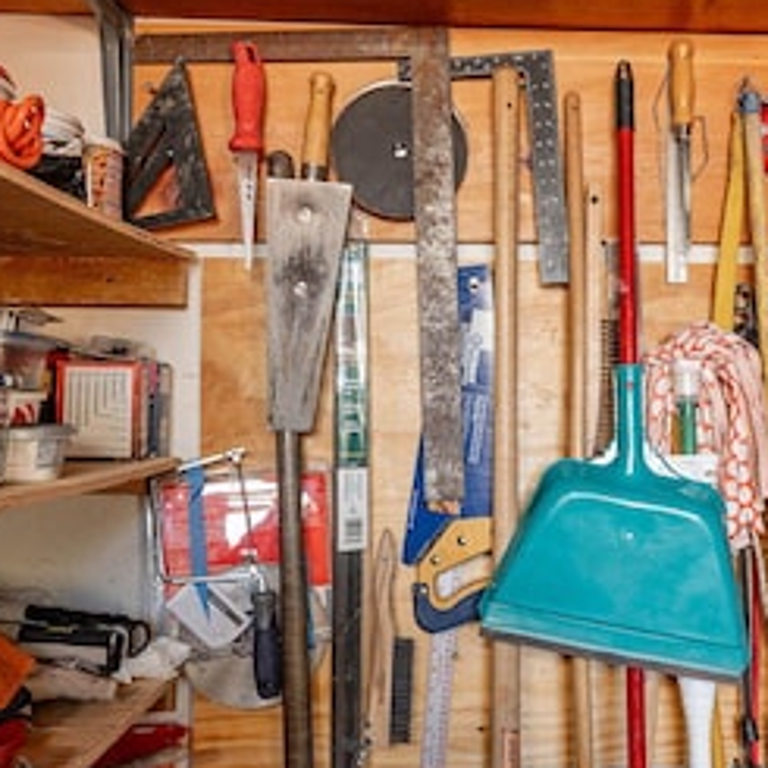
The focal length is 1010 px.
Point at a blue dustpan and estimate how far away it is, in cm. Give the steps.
Position in the image: (622, 562)
Endpoints: (556, 462), (713, 678)
Span in pixels = √((713 - 556)² + (678 - 462)²) = 267 px
Physical span ≈ 31.0 cm
Depth = focal length × physical span / span in pixels = 1010 × 31.0 / 267 = 117.3 cm
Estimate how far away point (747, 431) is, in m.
1.27
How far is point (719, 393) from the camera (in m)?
1.27
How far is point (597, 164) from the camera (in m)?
1.39
